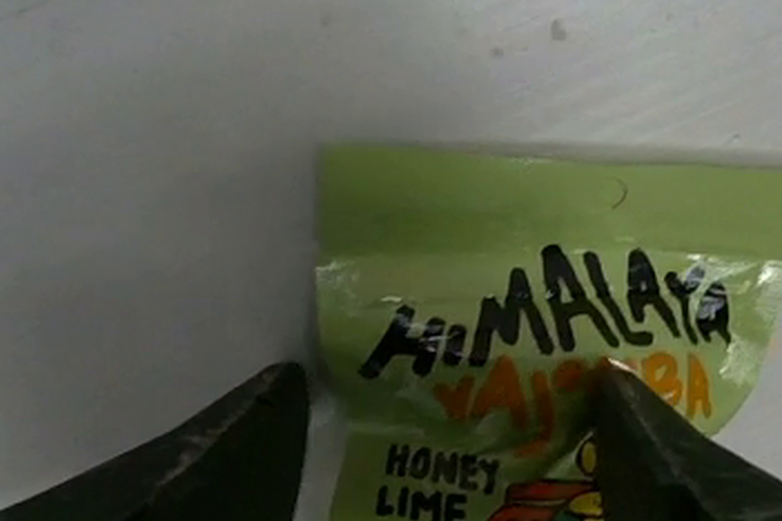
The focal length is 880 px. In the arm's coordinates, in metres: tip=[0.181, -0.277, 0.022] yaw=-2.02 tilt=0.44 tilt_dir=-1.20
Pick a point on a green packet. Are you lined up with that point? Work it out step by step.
Green packet: at (560, 348)
Going straight down, the gripper lands at: (446, 387)
Gap right in the image ≈ 0.018 m
Gap up in the image ≈ 0.008 m
Image right, in the arm's axes = (cos(yaw), sin(yaw)) = (cos(-2.02), sin(-2.02)) = (-0.434, -0.901)
Image up, in the arm's axes = (-sin(yaw), cos(yaw)) = (0.901, -0.434)
Move = gap right × image right + gap up × image up = 0.018 × (-0.434, -0.901) + 0.008 × (0.901, -0.434) = (-0.001, -0.020) m
Target = tip + move = (0.181, -0.277) + (-0.001, -0.020) = (0.180, -0.297) m
Distance to move = √((-0.001)² + (-0.020)²) = 0.02002 m
Lined up (within 0.02 m)? 0.02002 ≥ 0.02, so no
